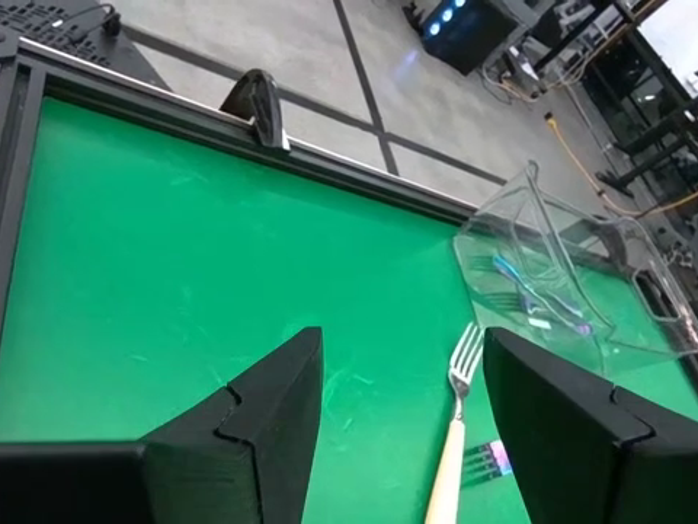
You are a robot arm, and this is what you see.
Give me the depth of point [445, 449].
About 0.32 m from the camera.

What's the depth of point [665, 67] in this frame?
It's about 4.50 m away.

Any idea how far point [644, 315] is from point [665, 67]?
~5.03 m

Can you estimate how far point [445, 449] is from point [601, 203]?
Estimated: 4.01 m.

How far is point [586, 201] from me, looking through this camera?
Its depth is about 3.55 m.

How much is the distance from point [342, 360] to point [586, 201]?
It's about 3.76 m.

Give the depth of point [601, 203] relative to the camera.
Around 3.75 m.

